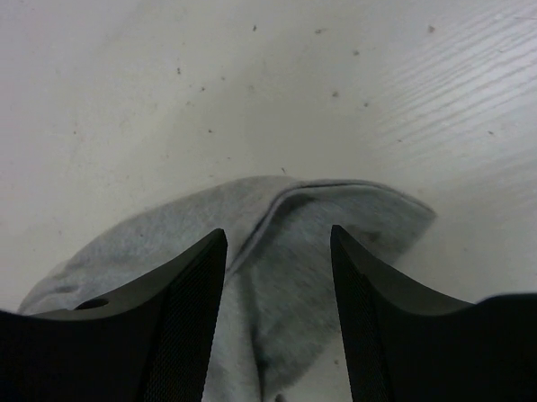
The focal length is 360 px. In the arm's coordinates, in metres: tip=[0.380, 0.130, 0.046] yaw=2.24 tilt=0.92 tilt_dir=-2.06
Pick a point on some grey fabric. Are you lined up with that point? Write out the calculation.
Grey fabric: at (276, 323)
Spot straight below the gripper: (302, 227)
Error right in the picture ≈ -0.018 m
Error up in the picture ≈ -0.052 m
Picture right, in the arm's axes = (cos(yaw), sin(yaw)) = (cos(2.24), sin(2.24)) = (-0.620, 0.784)
Picture up, in the arm's axes = (-sin(yaw), cos(yaw)) = (-0.784, -0.620)
Move = error right × picture right + error up × picture up = -0.018 × (-0.620, 0.784) + (-0.052) × (-0.784, -0.620) = (0.052, 0.018) m
New position = tip + move = (0.380, 0.130) + (0.052, 0.018) = (0.432, 0.148) m
Length of the move = √(0.052² + 0.018²) = 0.055 m
Lined up (within 0.02 m)? 0.055 ≥ 0.02, so no
